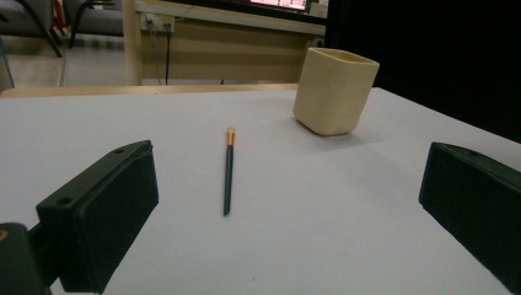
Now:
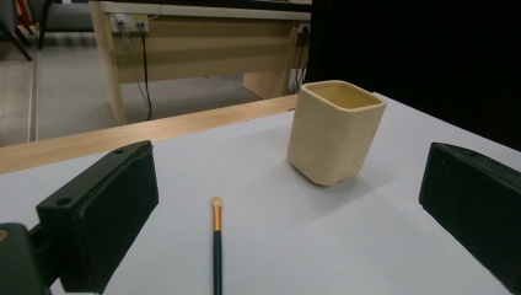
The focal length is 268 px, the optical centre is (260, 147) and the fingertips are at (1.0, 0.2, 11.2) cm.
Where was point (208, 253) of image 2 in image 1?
[222, 159]
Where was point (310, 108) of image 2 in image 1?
[314, 64]
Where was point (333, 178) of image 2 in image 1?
[331, 129]
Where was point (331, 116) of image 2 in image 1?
[331, 67]
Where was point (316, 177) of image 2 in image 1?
[316, 127]
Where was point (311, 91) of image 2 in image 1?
[317, 50]
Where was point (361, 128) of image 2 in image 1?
[356, 81]
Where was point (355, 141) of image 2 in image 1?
[351, 93]
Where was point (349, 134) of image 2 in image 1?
[346, 85]
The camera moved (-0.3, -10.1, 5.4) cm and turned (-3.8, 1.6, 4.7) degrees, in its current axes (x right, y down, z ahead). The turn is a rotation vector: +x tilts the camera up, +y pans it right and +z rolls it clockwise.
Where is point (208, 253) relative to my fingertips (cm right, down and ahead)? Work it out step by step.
Match in image 1: (222, 159)
Lens distortion: small
Corrected for the turn = (222, 159) rotated by (3.8, -1.6, -4.7) degrees = (215, 145)
Disparity in y = 145 - 253 = -108 px
Pixels from centre = 145 - 147 = -2 px
Depth = (focal length * move down - pixels from centre * move ahead) / disparity = (268 * (-10.1) - (-2) * 5.4) / (-108) = (-2706.8 - (-10.8)) / (-108) = -2696 / (-108) = 25.0 cm
Right of the camera = (x - centre x) * depth / focal length = (208 - 260) * 25.0 / 268 = -4.9 cm
Down from the camera = (y - centre y) * depth / focal length = (253 - 147) * 25.0 / 268 = 9.9 cm
From the fingertips = (right, down, depth) - fingertips = (-4.9, 9.9, 25.0) - (1.0, 0.2, 11.2) = (-5.9, 9.7, 13.8) cm
Between the fingers? no
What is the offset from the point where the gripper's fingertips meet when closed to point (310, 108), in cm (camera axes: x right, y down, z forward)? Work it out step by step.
Match in image 1: (314, 64)
Lens distortion: small
Corrected for the turn = (314, 64) rotated by (3.8, -1.6, -4.7) degrees = (300, 41)
Disparity in y = 41 - 108 = -67 px
Pixels from centre = 41 - 147 = -106 px
Depth = (focal length * move down - pixels from centre * move ahead) / disparity = (268 * (-10.1) - (-106) * 5.4) / (-67) = (-2706.8 - (-572.4)) / (-67) = -2134.4 / (-67) = 31.9 cm
Right of the camera = (x - centre x) * depth / focal length = (310 - 260) * 31.9 / 268 = 6.0 cm
Down from the camera = (y - centre y) * depth / focal length = (108 - 147) * 31.9 / 268 = -4.6 cm
From the fingertips = (right, down, depth) - fingertips = (6.0, -4.6, 31.9) - (1.0, 0.2, 11.2) = (5.0, -4.8, 20.7) cm
Between the fingers? no
